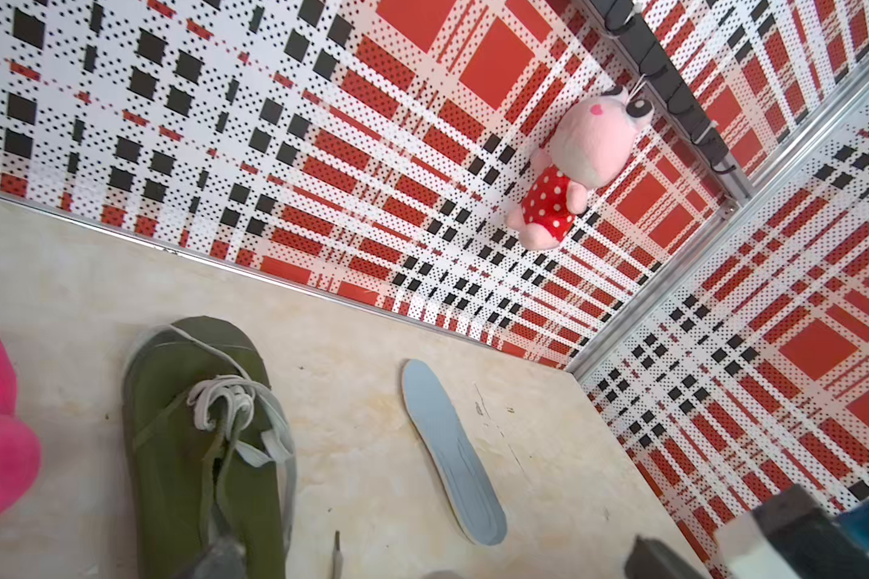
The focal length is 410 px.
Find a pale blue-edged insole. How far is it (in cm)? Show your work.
Location: (477, 509)
Endpoints: (410, 360), (493, 544)
Size in pixels = sqrt((493 - 410)^2 + (544 - 360)^2) = 202 px
Actual size ≈ 23.2 cm
Distance = focal length * actual size / size in pixels = 410 * 23.2 / 202 = 47.1 cm
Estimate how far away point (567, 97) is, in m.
0.531
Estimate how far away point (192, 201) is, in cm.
47.1
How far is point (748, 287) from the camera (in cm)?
73.4
